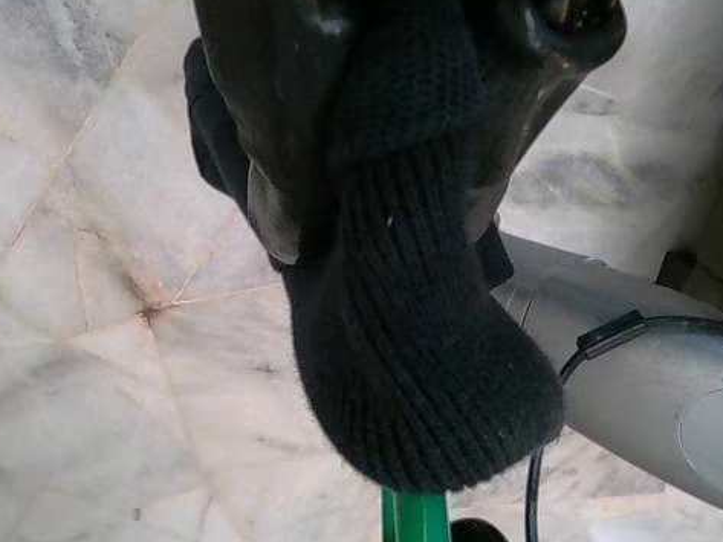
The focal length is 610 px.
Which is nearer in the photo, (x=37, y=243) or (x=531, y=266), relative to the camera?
(x=531, y=266)

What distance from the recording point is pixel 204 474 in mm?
1127

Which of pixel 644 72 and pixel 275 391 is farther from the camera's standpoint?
pixel 275 391

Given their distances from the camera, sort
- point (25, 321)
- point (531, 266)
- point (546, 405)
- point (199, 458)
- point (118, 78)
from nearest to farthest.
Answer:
point (546, 405)
point (531, 266)
point (118, 78)
point (25, 321)
point (199, 458)

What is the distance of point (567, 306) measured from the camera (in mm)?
296

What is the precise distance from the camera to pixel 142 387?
3.327 ft

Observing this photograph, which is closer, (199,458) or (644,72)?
(644,72)

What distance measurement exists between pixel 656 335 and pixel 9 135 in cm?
81.3

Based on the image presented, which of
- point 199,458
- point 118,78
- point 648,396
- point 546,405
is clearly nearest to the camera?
point 546,405

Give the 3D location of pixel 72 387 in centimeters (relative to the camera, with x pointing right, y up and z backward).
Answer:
(-47.5, -19.1, -98.7)

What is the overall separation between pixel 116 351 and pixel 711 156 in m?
0.971

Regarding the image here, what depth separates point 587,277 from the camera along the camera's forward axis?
305 mm

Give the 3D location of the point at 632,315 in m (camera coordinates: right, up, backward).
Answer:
(0.119, -0.020, -0.274)

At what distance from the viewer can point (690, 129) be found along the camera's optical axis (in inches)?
36.22

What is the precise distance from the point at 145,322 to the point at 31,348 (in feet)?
0.593

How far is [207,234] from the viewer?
0.908 metres

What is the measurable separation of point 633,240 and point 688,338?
0.784 m

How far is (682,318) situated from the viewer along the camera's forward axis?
27.1 cm

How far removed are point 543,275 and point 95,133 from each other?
0.695m

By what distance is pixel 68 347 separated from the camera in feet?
3.117

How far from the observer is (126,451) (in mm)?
1074

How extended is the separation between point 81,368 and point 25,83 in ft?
1.470

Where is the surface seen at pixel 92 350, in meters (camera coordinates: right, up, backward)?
(-0.429, -0.126, -0.961)
